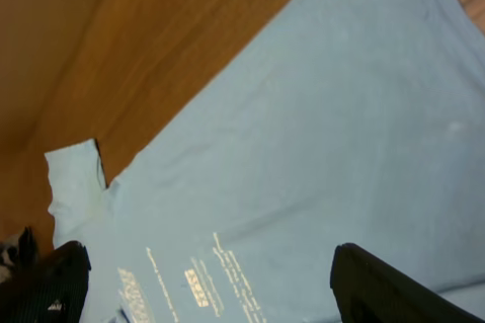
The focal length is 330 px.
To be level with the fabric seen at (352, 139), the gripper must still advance 14.5 cm.
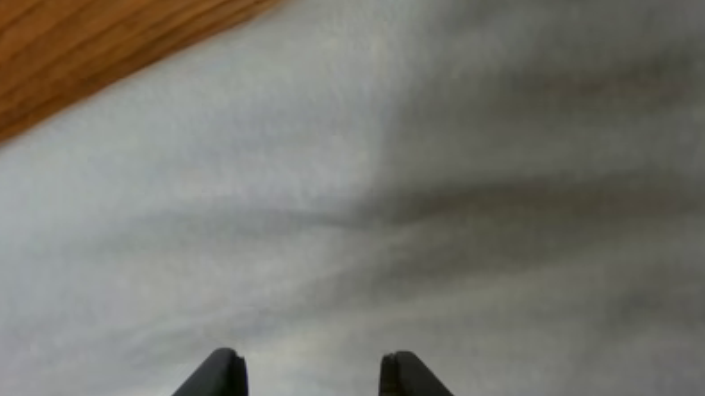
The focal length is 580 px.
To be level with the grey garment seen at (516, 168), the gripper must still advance 6.4 cm.
